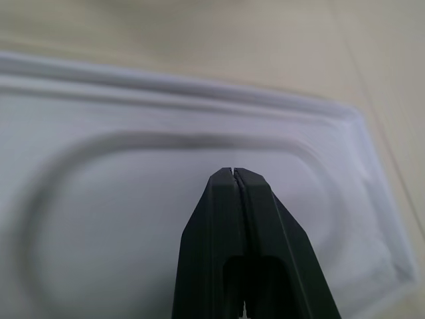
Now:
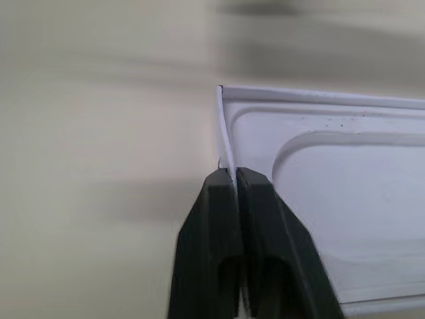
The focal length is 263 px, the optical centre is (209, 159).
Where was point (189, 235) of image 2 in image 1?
on the gripper
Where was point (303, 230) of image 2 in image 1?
on the gripper
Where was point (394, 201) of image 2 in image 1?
hidden
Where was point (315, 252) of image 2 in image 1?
on the gripper
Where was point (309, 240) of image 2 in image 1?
on the gripper
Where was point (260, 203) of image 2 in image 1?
on the gripper
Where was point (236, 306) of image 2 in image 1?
on the gripper
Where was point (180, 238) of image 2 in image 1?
on the gripper
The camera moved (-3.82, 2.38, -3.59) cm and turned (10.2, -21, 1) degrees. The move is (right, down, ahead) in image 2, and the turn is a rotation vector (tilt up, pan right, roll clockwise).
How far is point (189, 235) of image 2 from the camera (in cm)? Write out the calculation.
In image 1: it moves with the camera, so can't triangulate
Depth by eye: about 6.5 cm
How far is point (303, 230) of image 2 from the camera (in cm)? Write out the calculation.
In image 1: it moves with the camera, so can't triangulate
Depth by eye: about 6.6 cm
